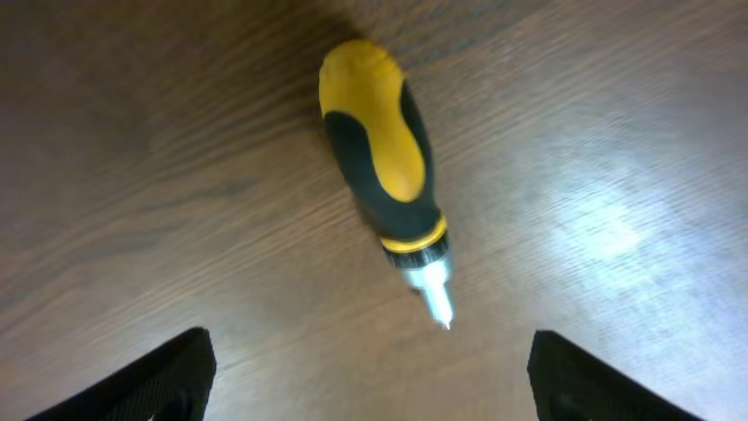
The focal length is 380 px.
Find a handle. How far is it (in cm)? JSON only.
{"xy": [375, 129], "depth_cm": 10.9}
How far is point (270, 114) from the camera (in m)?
0.138
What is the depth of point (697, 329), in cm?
16.8
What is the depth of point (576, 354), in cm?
7.7
